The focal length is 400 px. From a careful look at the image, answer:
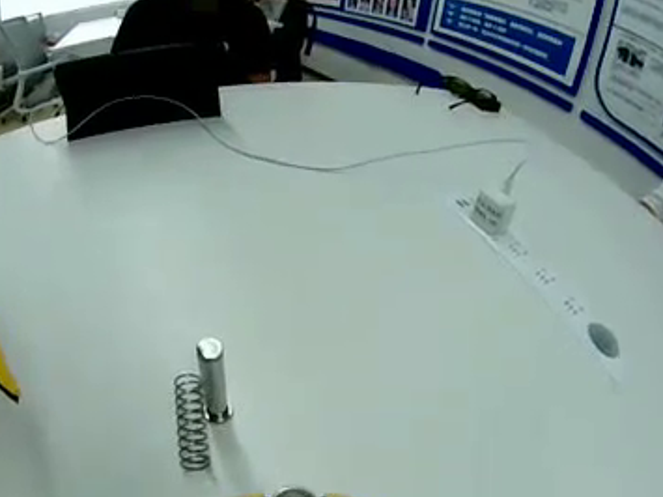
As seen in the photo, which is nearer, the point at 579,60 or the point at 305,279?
the point at 305,279

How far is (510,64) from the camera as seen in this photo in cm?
200.5

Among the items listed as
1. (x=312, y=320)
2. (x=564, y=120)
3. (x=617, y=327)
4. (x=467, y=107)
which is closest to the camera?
(x=312, y=320)

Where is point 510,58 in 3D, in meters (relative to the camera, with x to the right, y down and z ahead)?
(1.073, -1.165, 1.989)

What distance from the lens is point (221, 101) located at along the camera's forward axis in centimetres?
60.0

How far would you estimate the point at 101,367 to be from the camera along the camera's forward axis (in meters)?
0.200

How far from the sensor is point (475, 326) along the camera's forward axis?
0.279 m

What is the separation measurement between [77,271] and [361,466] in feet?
0.812

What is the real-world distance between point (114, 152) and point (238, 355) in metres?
0.349

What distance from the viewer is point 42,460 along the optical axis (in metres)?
0.144

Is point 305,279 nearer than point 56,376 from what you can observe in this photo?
No

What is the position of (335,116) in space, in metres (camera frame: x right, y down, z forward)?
(0.009, -0.208, 0.597)

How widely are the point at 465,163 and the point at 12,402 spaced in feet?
1.883

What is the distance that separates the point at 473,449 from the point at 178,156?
1.362ft

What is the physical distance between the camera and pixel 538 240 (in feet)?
1.329

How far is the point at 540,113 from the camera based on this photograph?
1941 millimetres

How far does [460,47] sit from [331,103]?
7.083ft

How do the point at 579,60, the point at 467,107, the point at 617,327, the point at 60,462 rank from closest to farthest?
the point at 60,462
the point at 617,327
the point at 467,107
the point at 579,60

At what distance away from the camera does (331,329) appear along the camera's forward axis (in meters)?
0.253

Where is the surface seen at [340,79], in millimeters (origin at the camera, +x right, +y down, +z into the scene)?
(117, -1661, 3609)

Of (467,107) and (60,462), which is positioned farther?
(467,107)

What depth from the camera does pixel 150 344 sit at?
21.9cm

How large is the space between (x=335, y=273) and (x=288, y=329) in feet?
0.223
